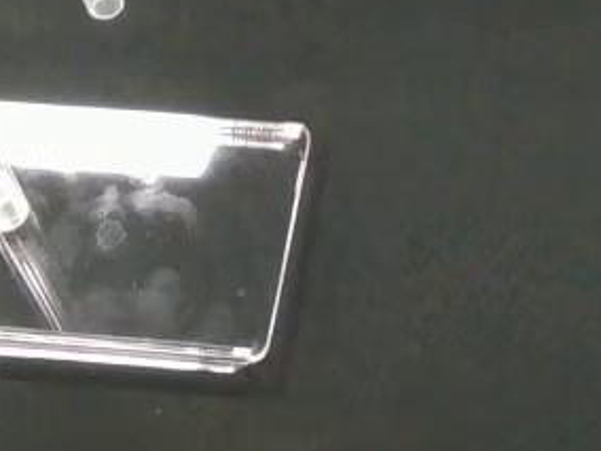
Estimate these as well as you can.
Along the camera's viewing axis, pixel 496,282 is 0.43 m out.
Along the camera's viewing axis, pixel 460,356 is 0.41 m out.
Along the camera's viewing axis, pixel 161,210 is 0.46 m out.
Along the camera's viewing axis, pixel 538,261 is 0.43 m out.
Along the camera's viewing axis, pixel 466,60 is 0.48 m out.
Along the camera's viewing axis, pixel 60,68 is 0.50 m out.
